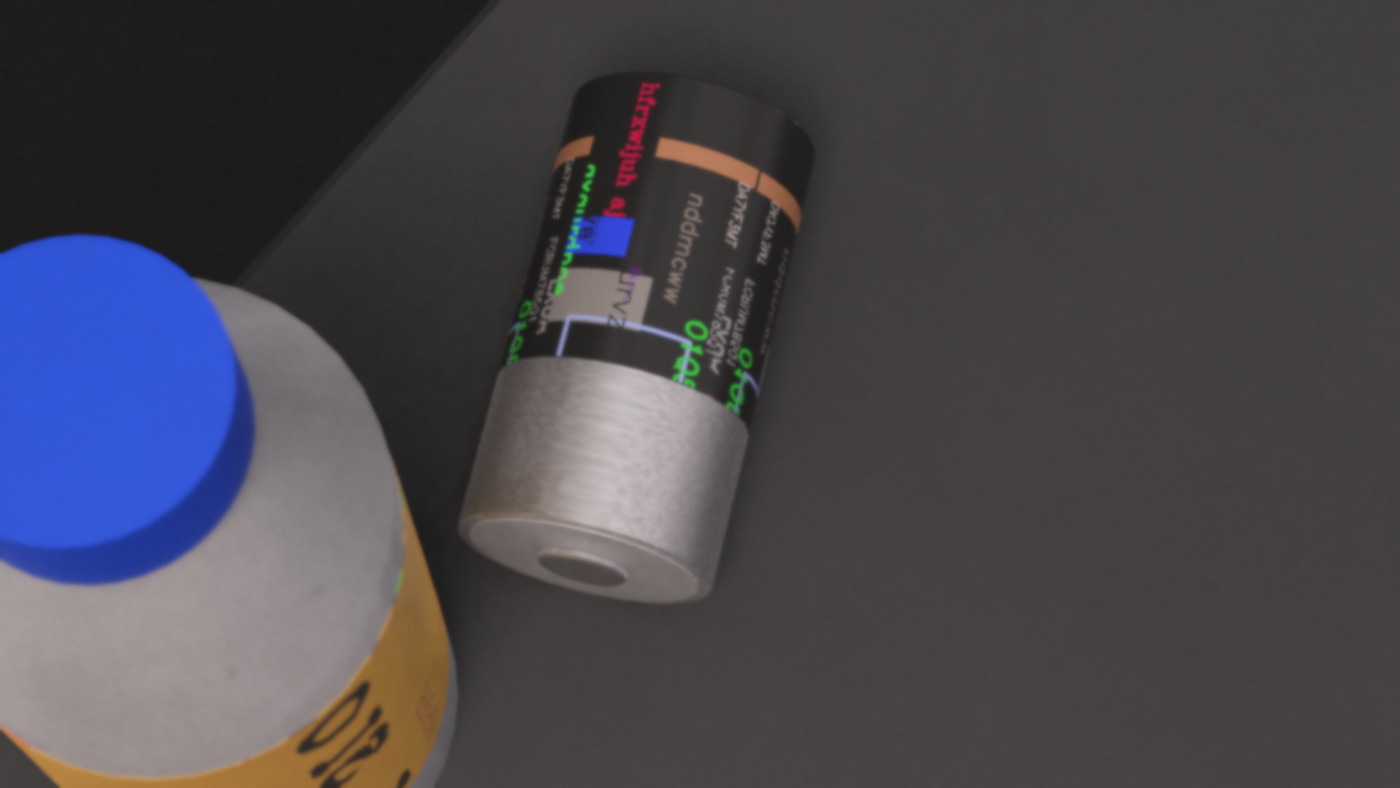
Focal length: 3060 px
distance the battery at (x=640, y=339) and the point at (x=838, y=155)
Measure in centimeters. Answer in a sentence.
Measured point to point, the battery at (x=640, y=339) and the point at (x=838, y=155) are 5.7 cm apart.
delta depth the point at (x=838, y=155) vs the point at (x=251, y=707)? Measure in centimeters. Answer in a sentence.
With the point at (x=251, y=707) set to zero depth, the point at (x=838, y=155) sits at 11.5 cm.
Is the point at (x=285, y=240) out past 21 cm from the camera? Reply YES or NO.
YES
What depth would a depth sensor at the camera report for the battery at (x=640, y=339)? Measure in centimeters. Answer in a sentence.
By my estimate, the battery at (x=640, y=339) is 37.7 cm from the camera.
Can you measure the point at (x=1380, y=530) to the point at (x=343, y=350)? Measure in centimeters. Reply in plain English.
Straight-line distance, the point at (x=1380, y=530) to the point at (x=343, y=350): 14.0 cm.
